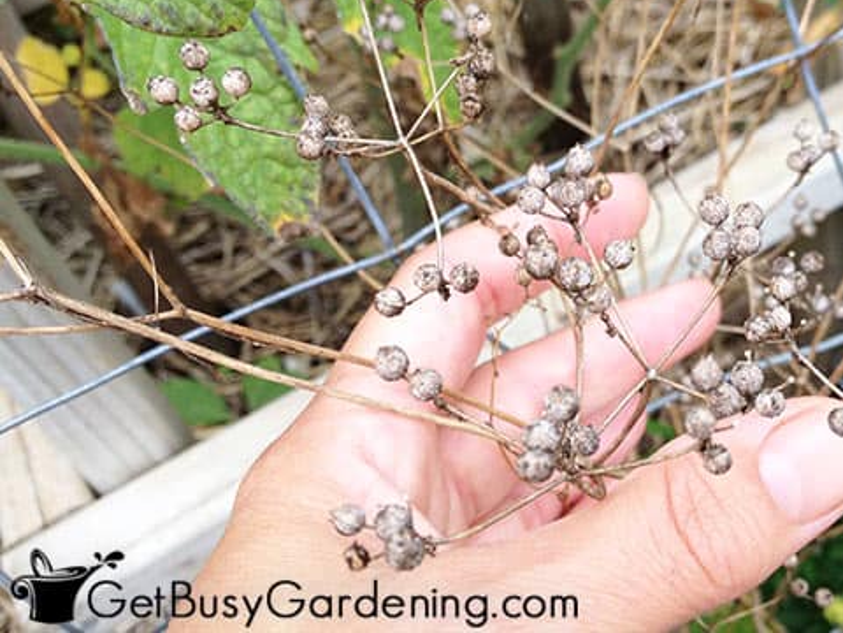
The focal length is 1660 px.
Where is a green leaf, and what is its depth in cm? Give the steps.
Location: (266, 106)
Endpoints: (111, 16), (309, 217)
Size in pixels = sqrt((309 - 111)^2 + (217 - 16)^2) = 282 px
Physical size ≈ 7.5 cm
Distance from the camera = focal length * physical size / size in pixels = 1660 * 7.5 / 282 = 44.1 cm
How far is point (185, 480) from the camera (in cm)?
54.2
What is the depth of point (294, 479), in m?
0.407
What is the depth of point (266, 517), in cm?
39.8
